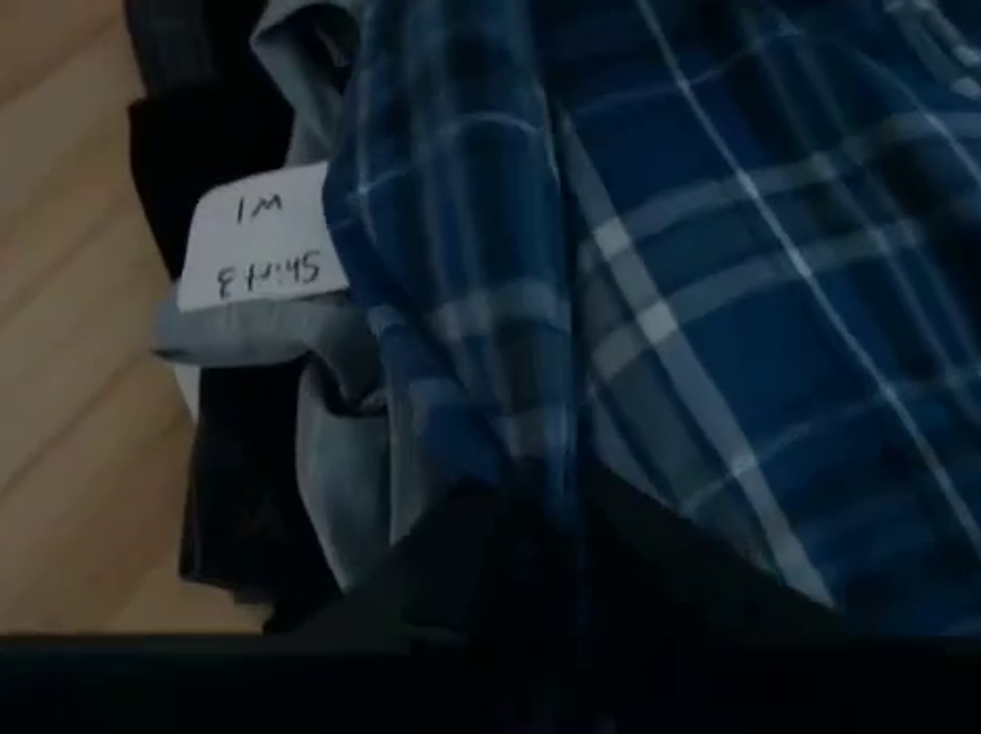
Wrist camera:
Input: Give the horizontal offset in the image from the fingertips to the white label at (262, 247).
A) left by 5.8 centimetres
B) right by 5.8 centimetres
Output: A
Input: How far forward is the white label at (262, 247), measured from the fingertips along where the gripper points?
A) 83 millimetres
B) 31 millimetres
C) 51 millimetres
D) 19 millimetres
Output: C
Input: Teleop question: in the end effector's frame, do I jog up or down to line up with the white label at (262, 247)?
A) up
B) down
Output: A
